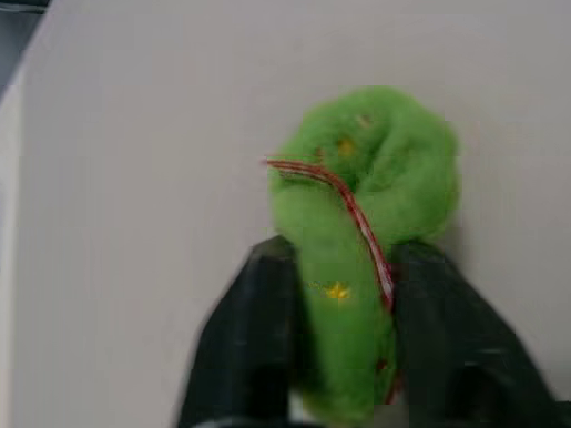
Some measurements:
The surface at 241,281 lies at roughly 3.2 inches from the camera.
From where the picture was taken, the surface at 315,247 is about 3.3 inches away.
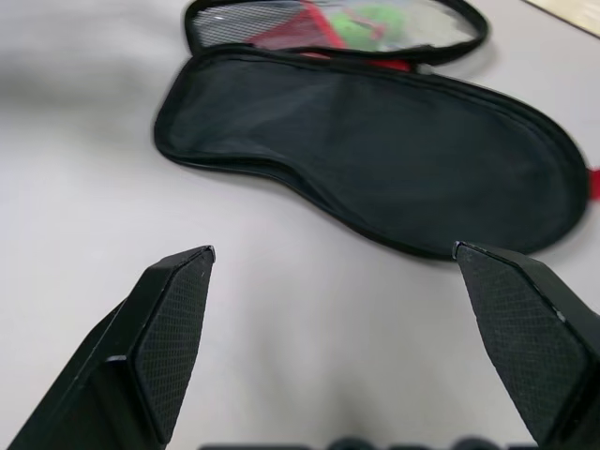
The surface at 548,133 lies at roughly 10.5 inches from the camera.
From where the picture was taken, the surface at 142,429 is about 2.5 inches away.
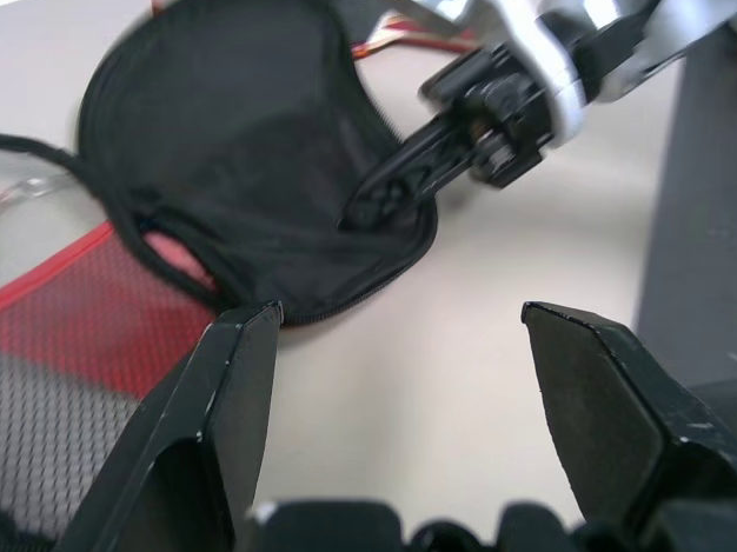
The surface at 246,312 lies at roughly 3.5 inches from the camera.
From where the picture was taken, the surface at 560,427 is about 3.4 inches away.
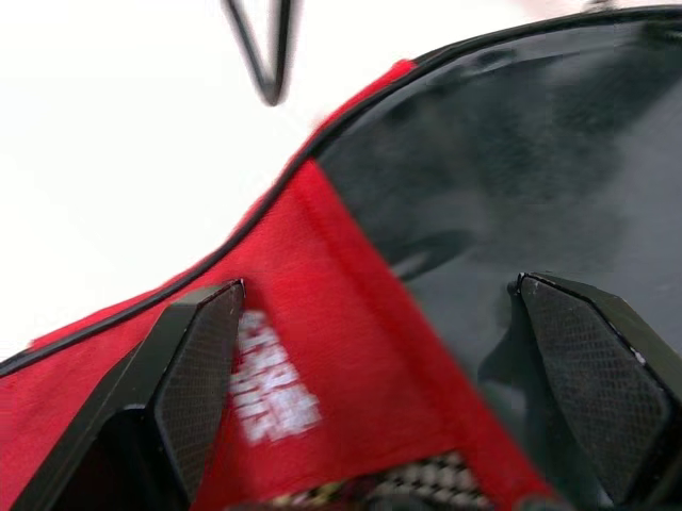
The surface at 518,391 lies at roughly 3.5 inches from the camera.
From where the picture was taken, the surface at 353,249 is about 4.0 inches away.
